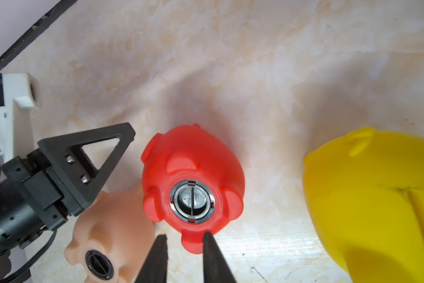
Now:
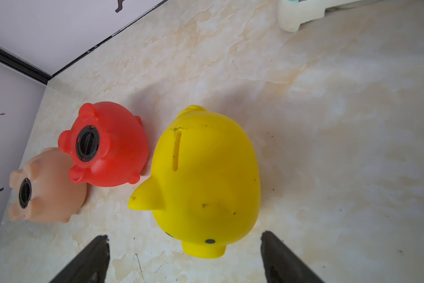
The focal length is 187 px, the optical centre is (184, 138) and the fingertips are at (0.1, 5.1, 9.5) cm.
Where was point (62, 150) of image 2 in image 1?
[155, 219]
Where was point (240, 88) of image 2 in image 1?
[350, 65]
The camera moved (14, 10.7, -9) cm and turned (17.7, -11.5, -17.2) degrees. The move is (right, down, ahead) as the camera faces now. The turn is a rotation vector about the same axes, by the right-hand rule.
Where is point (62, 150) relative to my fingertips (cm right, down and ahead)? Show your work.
Same point in image 1: (155, 219)
Lens distortion: small
With the camera's turn undone = (155, 219) rotated by (-17.7, 11.5, 17.2) degrees = (154, 287)
Parallax in y = 287 - 150 = 137 px
Pixels from centre = 287 - 138 = 149 px
Depth = (focal length * move down - pixels from centre * move ahead) / parallax = (187 * 10.7 - 149 * (-9)) / 137 = (2000.9 - (-1341)) / 137 = 3341.9 / 137 = 24.4 cm
Right of the camera = (x - centre x) * depth / focal length = (62 - 184) * 24.4 / 187 = -15.9 cm
Down from the camera = (y - centre y) * depth / focal length = (150 - 138) * 24.4 / 187 = 1.6 cm
Offset = (right, down, depth) - fingertips = (-15.9, 1.6, 24.4) - (0.1, 5.1, 9.5) = (-16.0, -3.5, 14.9) cm
Is that point where the fingertips would close? no
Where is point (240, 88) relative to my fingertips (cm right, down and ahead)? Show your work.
Same point in image 1: (350, 65)
Lens distortion: small
With the camera's turn undone = (350, 65) rotated by (-17.7, 11.5, 17.2) degrees = (434, 184)
Parallax in x = 434 - 240 = 194 px
Pixels from centre = 434 - 184 = 250 px
Depth = (focal length * move right - pixels from centre * move ahead) / parallax = (187 * 14 - 250 * (-9)) / 194 = (2618 - (-2250)) / 194 = 4868 / 194 = 25.1 cm
Right of the camera ≈ 7.6 cm
Down from the camera ≈ -6.3 cm
Offset = (right, down, depth) - fingertips = (7.6, -6.3, 25.1) - (0.1, 5.1, 9.5) = (7.5, -11.4, 15.6) cm
Is that point where the fingertips would close? no
